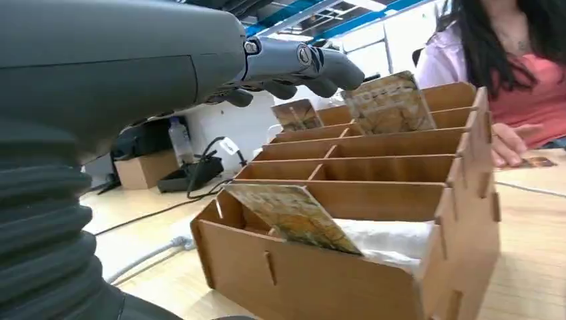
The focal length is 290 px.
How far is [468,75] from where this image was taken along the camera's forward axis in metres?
0.695

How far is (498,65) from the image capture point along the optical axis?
2.184 feet

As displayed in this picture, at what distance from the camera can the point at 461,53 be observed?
69.3 centimetres

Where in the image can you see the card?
(294, 213)

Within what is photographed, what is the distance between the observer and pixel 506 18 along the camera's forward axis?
658 millimetres

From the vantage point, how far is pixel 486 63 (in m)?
0.677

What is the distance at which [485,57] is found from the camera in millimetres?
675

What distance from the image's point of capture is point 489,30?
671 millimetres

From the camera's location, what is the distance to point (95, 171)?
1346mm
